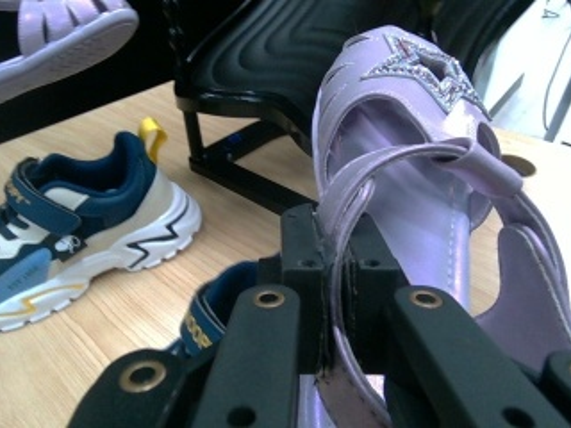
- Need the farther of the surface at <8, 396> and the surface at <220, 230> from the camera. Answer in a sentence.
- I'd go with the surface at <220, 230>.
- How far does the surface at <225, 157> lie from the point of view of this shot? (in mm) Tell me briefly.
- About 449 mm.
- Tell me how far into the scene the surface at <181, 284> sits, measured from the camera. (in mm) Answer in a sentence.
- I'd say 320 mm.
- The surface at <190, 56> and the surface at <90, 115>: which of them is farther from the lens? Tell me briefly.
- Looks like the surface at <90, 115>.
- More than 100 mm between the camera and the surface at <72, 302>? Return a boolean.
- True
